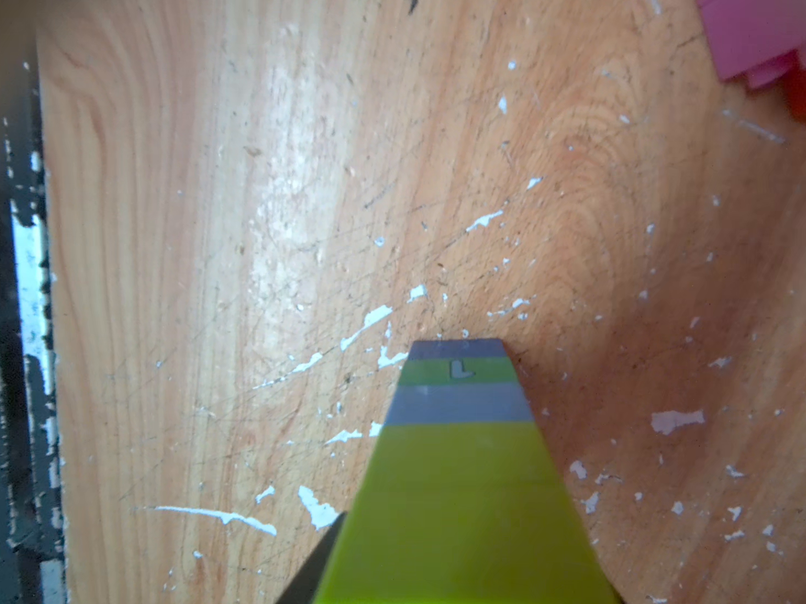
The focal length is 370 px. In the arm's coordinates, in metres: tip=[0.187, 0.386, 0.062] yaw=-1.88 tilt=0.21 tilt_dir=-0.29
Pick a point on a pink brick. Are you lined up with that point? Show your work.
Pink brick: pixel (757, 39)
Spot straight below the gripper: (450, 429)
Error right in the image: about 0.076 m
Error up in the image: about 0.114 m
Image right, in the arm's axes = (cos(yaw), sin(yaw)) = (cos(-1.88), sin(-1.88)) = (-0.304, -0.953)
Image up, in the arm's axes = (-sin(yaw), cos(yaw)) = (0.953, -0.304)
Move = error right * image right + error up * image up = 0.076 * (-0.304, -0.953) + 0.114 * (0.953, -0.304) = (0.086, -0.107) m
New position = tip + move = (0.187, 0.386) + (0.086, -0.107) = (0.273, 0.279) m
Distance to move = sqrt(0.086^2 + (-0.107)^2) = 0.137 m
Lined up (within 0.02 m)? 0.137 >= 0.02, so no
